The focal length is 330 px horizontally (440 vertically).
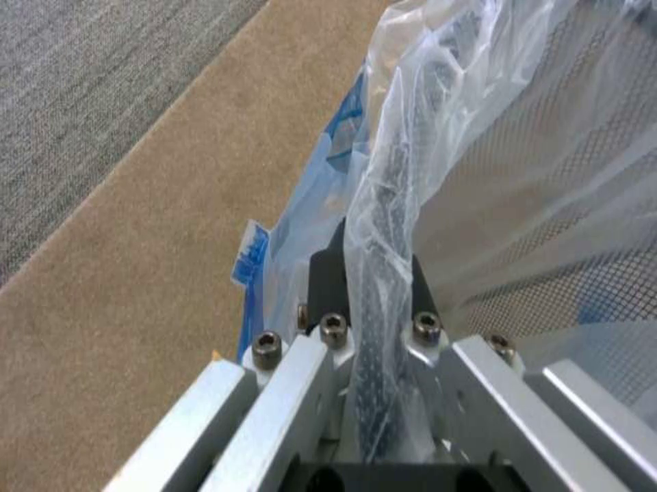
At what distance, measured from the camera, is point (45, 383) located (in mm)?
380

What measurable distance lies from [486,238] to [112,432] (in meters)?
0.428

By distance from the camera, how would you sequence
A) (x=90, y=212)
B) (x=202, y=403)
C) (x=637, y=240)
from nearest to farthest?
(x=202, y=403) → (x=637, y=240) → (x=90, y=212)

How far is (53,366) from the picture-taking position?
15.20 inches

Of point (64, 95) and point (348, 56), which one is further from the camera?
point (348, 56)

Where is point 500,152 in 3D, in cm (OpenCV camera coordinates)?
(10.5, -4.4, 20.4)

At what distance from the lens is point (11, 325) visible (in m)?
0.385

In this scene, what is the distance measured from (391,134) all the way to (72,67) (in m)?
0.590

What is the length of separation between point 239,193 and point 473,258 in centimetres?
37.8

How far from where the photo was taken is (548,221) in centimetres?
20.9

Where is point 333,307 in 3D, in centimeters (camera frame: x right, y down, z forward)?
(0.1, 1.4, 10.6)

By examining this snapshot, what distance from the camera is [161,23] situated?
566mm

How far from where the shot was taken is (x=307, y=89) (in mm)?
614

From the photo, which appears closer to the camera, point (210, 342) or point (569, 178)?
point (569, 178)

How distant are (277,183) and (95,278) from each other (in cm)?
26.9

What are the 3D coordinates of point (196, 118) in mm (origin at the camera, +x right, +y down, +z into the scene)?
(-213, -157, 531)

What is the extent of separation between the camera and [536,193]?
209 millimetres

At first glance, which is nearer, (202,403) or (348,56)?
(202,403)

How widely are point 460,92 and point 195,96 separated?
1.692 ft

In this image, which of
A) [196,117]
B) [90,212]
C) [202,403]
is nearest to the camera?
[202,403]

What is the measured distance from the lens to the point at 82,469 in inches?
14.48

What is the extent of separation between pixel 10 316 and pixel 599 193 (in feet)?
1.880

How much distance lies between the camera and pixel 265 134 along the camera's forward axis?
22.03 inches
